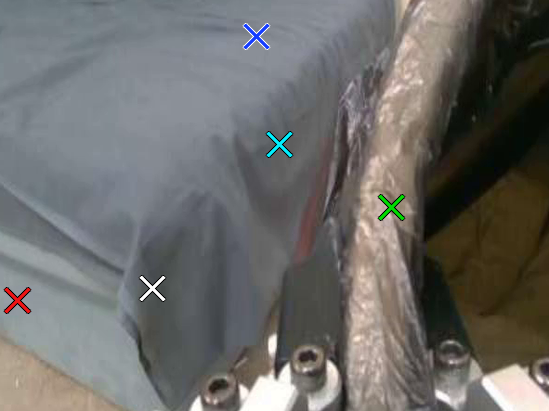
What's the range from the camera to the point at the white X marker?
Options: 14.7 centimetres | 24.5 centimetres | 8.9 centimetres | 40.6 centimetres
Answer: 40.6 centimetres
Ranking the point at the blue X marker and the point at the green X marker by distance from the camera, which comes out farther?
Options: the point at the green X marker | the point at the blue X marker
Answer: the point at the blue X marker
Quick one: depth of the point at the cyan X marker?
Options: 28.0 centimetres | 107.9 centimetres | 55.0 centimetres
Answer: 55.0 centimetres
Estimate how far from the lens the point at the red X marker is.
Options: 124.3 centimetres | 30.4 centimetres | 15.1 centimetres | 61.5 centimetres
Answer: 61.5 centimetres
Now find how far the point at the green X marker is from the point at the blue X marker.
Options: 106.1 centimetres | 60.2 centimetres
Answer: 60.2 centimetres
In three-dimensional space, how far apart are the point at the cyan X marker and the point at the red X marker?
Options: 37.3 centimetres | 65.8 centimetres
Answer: 37.3 centimetres
